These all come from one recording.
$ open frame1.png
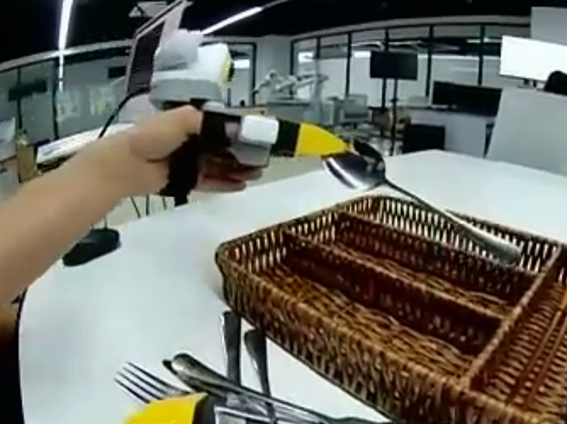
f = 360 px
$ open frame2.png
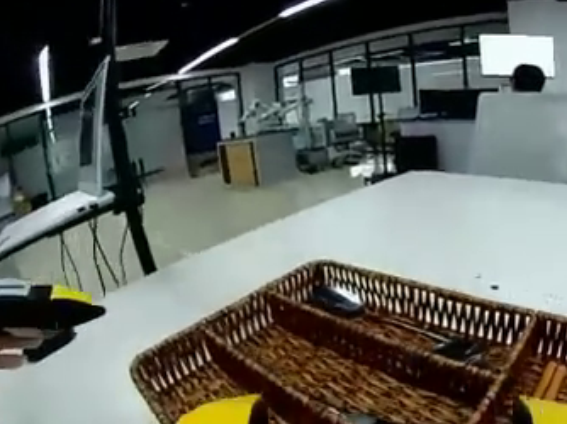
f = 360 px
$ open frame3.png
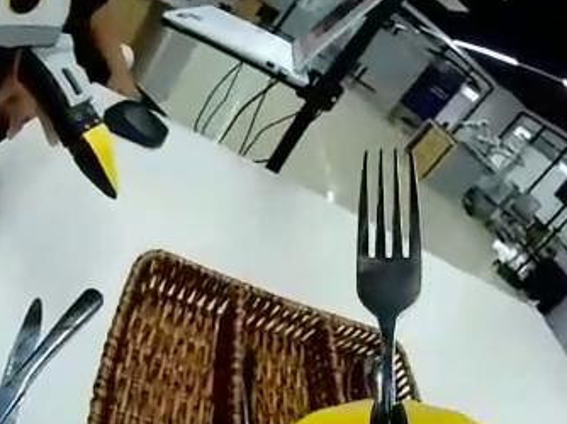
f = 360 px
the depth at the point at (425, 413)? 3.4 in.
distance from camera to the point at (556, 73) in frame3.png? 141.8 in.
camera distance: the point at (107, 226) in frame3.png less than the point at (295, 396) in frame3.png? No.
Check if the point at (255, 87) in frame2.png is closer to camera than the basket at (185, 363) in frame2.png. No.
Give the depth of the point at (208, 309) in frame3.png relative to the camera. 11.7 in.
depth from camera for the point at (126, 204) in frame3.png 14.3 in.
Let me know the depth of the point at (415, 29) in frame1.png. 199.8 in.
